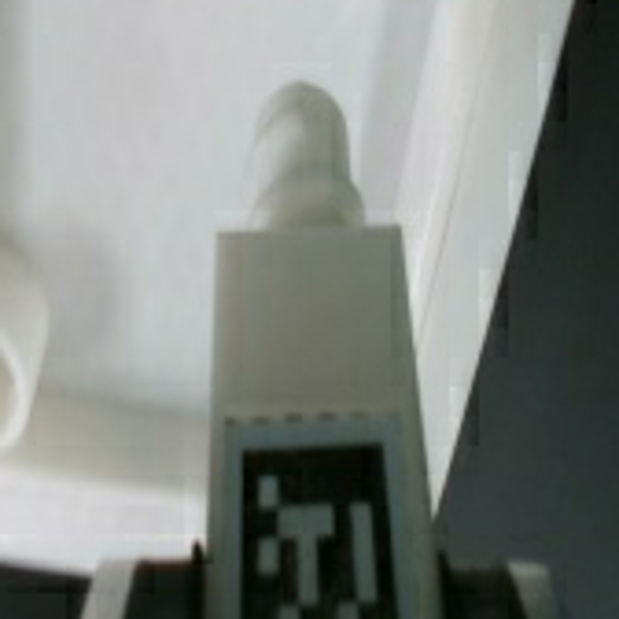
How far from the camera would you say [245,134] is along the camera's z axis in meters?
0.19

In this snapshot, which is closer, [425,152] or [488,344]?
[425,152]

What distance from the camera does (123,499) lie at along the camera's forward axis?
0.698ft

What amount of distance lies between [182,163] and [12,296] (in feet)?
0.20

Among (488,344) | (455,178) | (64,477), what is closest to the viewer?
(455,178)

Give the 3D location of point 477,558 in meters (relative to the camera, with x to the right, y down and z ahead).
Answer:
(0.081, 0.068, 0.288)

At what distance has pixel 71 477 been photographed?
207 mm

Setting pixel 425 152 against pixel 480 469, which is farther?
pixel 480 469

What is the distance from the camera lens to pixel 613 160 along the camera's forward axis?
21.4cm

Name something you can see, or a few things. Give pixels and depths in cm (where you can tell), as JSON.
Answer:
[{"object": "tray", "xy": [119, 108], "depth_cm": 18.6}, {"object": "held leg", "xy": [311, 403]}]

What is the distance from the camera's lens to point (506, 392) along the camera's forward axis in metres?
0.25

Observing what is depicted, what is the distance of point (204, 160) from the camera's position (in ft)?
0.64

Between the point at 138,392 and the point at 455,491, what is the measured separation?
0.14 meters

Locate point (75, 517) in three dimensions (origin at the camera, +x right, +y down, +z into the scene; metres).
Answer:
(-0.087, 0.044, 0.213)

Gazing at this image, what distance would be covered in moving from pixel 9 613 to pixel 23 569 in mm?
21

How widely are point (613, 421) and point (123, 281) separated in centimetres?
21.0

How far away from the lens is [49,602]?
272 mm

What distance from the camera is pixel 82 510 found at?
0.697 feet
